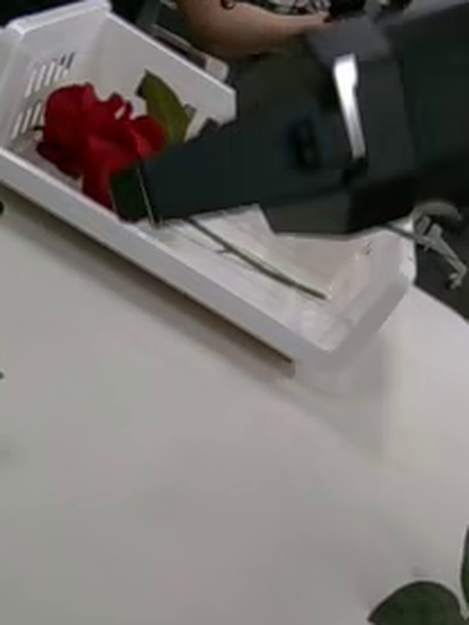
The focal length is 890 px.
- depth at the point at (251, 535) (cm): 53.5
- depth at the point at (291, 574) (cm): 52.4
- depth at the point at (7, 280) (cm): 63.2
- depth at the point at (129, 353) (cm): 63.7
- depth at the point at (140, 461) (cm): 53.7
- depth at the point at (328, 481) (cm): 63.8
